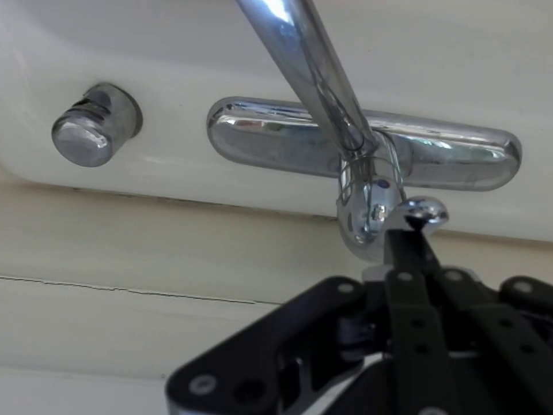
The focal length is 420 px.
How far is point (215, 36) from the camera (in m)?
0.311
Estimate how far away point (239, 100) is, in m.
0.333
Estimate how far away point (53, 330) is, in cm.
32.2
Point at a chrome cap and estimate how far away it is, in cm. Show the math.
Position in the image: (94, 126)
Opposite edges: (65, 157), (129, 94)
Size in pixels = √((129 - 65)² + (157 - 94)²) = 90 px
Physical size ≈ 6.8 cm
Distance from the camera = focal length × physical size / size in pixels = 420 × 6.8 / 90 = 31.7 cm
